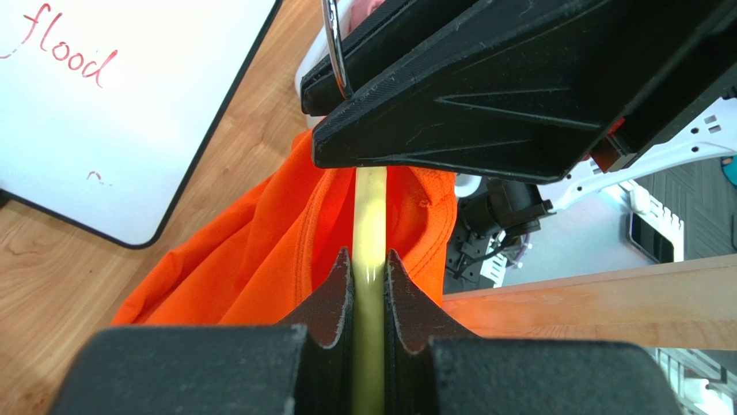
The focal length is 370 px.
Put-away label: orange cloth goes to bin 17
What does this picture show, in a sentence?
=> It shows a gripper with a yellowish stick-like object between its fingers, in front of orange fabric and beside a white board with red writing on a wooden surface.
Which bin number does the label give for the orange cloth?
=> The label says bin 17.
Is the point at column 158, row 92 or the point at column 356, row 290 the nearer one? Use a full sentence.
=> For the point at column 158, row 92 versus the point at column 356, row 290, closer to the camera is the point at column 356, row 290.
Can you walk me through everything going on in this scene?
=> A gripper reaches in from the bottom of the view, with a yellow-green stick-like object between its fingers and bright orange fabric just beyond it. A white board with red handwriting lies on a wood-grain surface at the left, and large black jaw-like parts come in from the upper right. Further back on the right are white and black equipment, a dark-screened device that looks like a phone, and a grey floor.
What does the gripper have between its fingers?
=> It has a long, yellow-green stick-like object between its fingers.
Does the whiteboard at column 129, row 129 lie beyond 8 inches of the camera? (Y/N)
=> Y
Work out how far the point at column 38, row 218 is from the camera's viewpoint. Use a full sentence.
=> The z-distance from the camera to the point at column 38, row 218 is 14.3 inches.
